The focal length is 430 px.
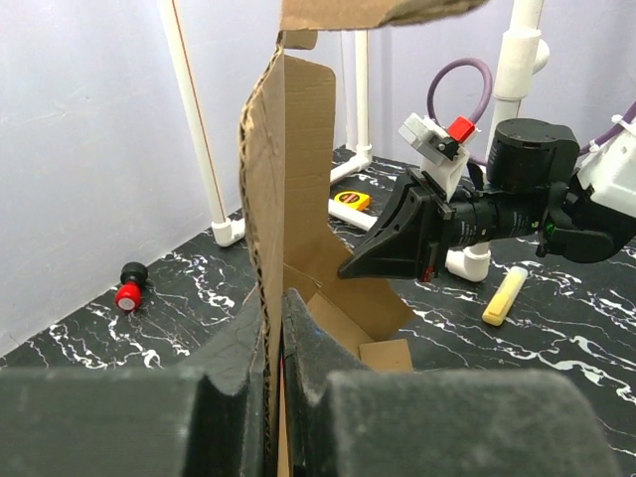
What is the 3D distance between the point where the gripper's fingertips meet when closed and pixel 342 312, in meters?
0.340

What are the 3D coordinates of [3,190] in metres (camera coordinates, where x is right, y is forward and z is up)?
(-0.409, 0.524, 0.063)

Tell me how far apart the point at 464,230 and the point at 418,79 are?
0.557 meters

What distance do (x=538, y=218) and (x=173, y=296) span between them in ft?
1.641

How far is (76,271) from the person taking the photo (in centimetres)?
62.8

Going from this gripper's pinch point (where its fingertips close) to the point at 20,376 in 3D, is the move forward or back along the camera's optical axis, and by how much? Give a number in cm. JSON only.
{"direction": "back", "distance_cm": 11.7}

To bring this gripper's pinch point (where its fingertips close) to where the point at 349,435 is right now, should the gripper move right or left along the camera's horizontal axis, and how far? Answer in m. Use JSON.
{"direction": "right", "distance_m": 0.017}

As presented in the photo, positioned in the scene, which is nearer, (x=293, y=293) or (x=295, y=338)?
(x=295, y=338)

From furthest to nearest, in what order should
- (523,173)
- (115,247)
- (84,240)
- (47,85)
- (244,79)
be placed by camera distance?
(244,79) → (115,247) → (84,240) → (47,85) → (523,173)

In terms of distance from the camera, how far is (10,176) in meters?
0.525

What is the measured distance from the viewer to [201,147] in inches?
24.99

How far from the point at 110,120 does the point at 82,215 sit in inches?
5.76

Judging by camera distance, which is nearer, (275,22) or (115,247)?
(115,247)

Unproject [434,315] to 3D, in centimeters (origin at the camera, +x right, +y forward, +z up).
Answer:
(15.2, 57.8, -10.1)

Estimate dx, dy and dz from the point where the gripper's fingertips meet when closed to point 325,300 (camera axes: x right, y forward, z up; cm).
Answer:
(2.1, 31.7, -4.8)

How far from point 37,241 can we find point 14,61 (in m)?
0.237

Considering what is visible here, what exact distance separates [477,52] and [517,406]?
88.0 cm

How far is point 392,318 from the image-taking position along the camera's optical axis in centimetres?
49.9

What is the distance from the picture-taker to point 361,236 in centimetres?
74.1

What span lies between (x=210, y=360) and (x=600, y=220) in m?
0.439

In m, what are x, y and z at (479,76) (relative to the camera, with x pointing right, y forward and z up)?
(0.295, 0.813, 0.298)

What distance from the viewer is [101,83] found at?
0.588 m

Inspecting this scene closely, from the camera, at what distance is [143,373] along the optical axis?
3.3 cm

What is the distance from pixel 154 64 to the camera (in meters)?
0.642

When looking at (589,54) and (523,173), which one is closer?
(523,173)

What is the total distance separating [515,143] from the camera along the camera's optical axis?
0.400 metres

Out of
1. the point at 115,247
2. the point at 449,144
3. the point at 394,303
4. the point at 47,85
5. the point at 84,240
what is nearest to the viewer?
the point at 449,144
